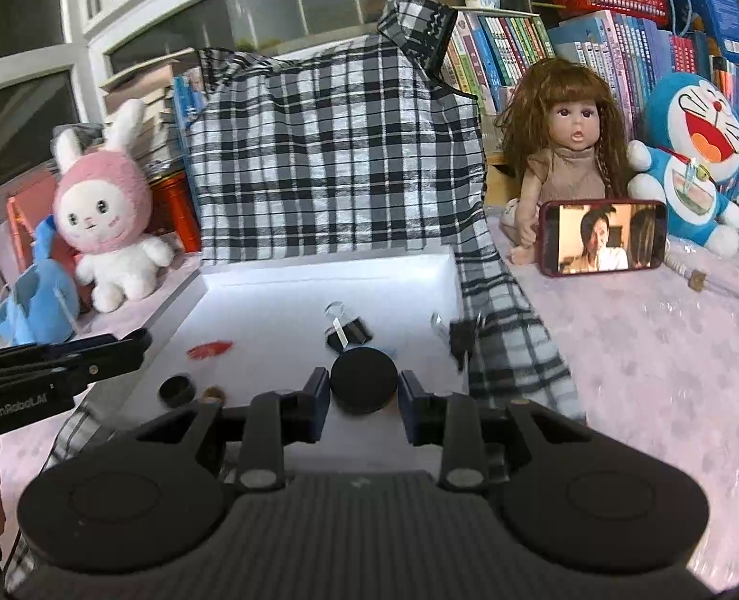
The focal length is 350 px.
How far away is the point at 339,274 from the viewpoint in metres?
0.38

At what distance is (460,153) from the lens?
15.84 inches

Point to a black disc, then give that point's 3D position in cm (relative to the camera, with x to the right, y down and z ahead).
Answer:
[363,386], at (-0.3, 3.6, 14.6)

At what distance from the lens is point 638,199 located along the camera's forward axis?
0.950ft

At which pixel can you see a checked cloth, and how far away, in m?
(509, 322), 0.281 m

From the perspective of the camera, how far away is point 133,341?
0.18 meters

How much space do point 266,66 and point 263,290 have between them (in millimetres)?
328

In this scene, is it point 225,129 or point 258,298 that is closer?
point 258,298

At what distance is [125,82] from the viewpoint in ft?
1.36

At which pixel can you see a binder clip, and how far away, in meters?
[347, 331], 0.292 meters

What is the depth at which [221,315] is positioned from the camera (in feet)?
1.20

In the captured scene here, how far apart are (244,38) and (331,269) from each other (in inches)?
25.88

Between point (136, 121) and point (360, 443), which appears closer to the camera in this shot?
point (360, 443)

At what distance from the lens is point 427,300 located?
32.5 centimetres

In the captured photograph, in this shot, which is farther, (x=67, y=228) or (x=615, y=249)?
(x=67, y=228)

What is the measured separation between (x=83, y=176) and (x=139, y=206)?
0.10 m

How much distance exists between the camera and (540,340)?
10.06 inches

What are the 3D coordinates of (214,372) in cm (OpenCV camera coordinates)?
(-13.8, 6.5, 28.9)

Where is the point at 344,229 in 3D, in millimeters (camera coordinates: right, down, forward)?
(-32, -90, 446)

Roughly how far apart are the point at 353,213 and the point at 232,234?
0.17 m
